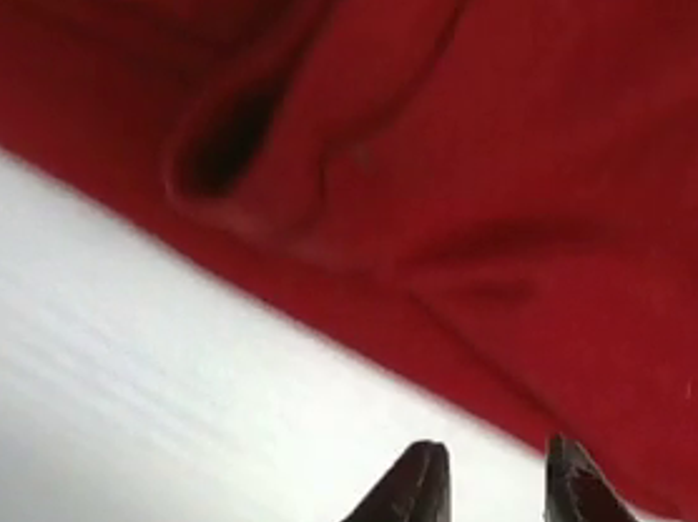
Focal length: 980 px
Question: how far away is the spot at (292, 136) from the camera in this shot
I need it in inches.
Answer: About 8.3 inches from the camera.

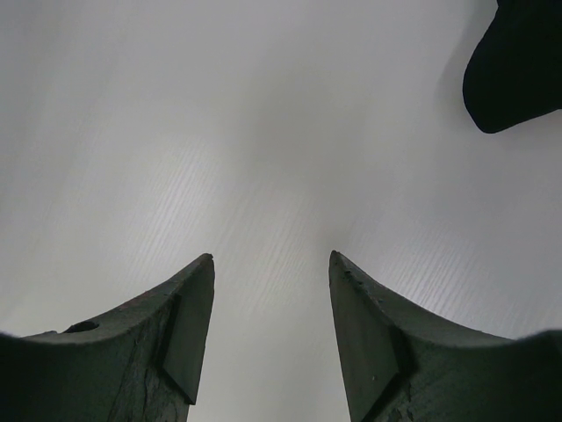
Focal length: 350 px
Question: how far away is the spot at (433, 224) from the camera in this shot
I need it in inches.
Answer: About 10.6 inches from the camera.

